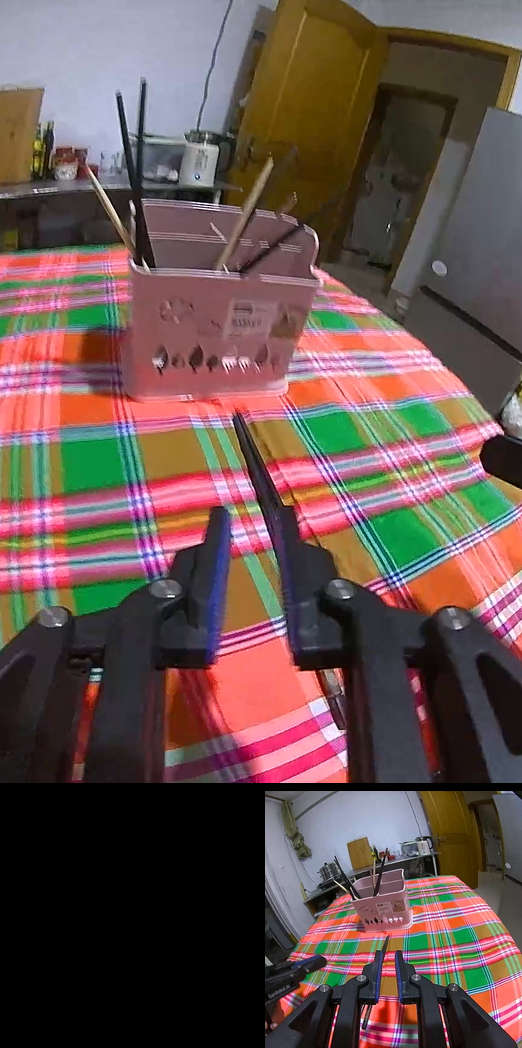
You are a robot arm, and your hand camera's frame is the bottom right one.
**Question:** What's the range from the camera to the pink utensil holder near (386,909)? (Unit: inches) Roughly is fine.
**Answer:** about 12 inches

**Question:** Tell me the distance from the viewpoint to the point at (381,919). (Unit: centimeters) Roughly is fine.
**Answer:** about 33 centimeters

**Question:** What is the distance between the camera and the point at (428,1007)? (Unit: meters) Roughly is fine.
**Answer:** about 0.05 meters

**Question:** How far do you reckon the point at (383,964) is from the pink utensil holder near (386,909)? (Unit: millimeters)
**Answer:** about 134 millimeters

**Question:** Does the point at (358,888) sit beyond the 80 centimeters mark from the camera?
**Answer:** no

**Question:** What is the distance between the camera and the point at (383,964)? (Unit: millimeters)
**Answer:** about 251 millimeters

